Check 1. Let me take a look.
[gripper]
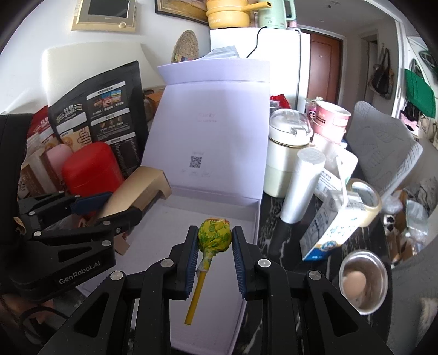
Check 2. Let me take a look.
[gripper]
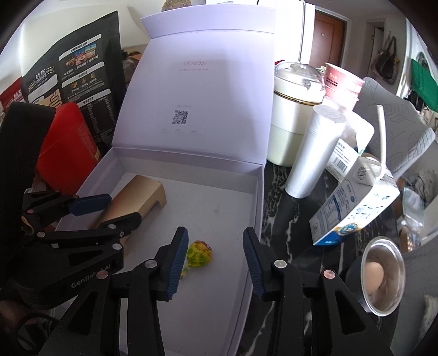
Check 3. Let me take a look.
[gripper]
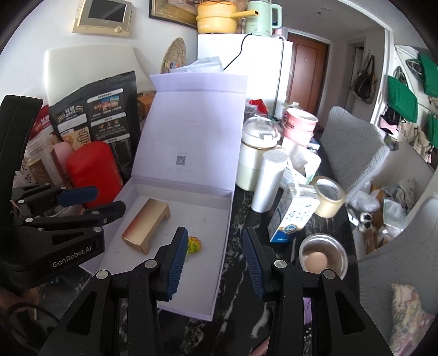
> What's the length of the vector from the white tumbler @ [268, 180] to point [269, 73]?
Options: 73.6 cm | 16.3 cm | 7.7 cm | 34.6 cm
73.6 cm
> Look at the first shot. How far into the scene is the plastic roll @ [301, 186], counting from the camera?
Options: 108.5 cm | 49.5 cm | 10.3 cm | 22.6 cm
22.6 cm
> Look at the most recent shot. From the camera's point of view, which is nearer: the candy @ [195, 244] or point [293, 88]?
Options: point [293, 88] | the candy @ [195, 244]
the candy @ [195, 244]
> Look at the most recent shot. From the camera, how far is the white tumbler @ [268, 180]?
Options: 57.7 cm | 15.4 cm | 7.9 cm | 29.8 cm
29.8 cm
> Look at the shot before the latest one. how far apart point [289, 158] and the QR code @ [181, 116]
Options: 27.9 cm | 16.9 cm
16.9 cm
